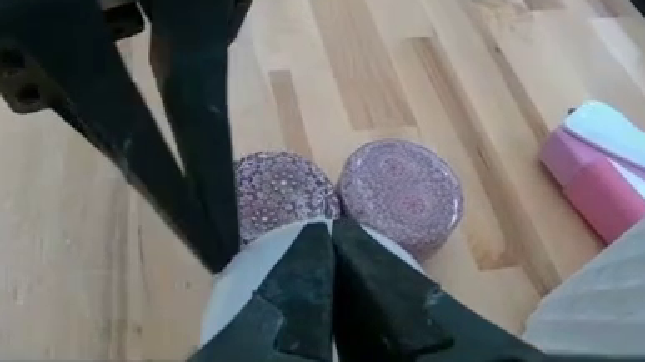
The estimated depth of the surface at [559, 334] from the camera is 0.227 m.
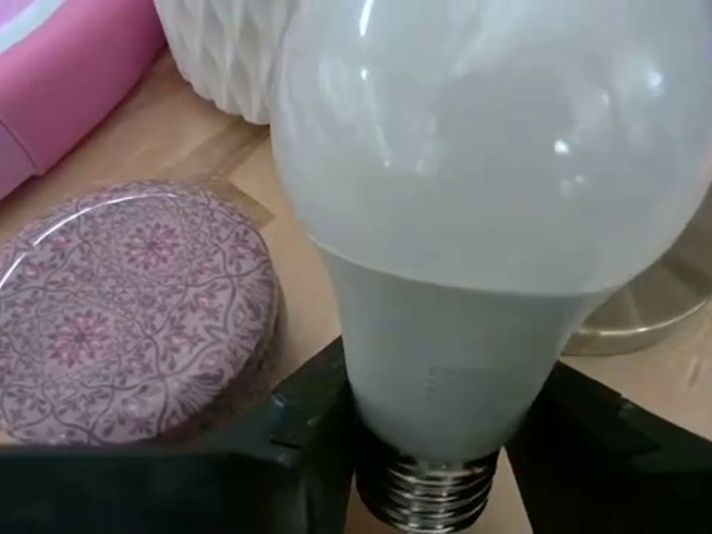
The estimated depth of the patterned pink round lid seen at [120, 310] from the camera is 0.096 m.
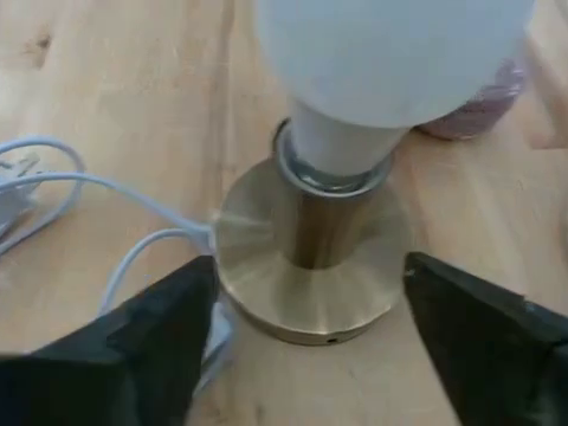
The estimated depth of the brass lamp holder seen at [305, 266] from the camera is 0.163 m.
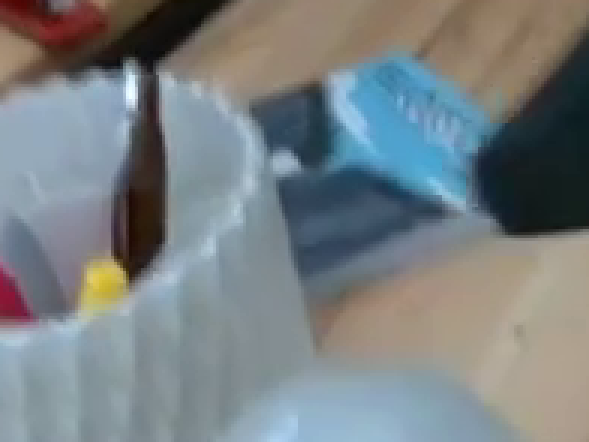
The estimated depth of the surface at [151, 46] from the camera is 0.583 m.
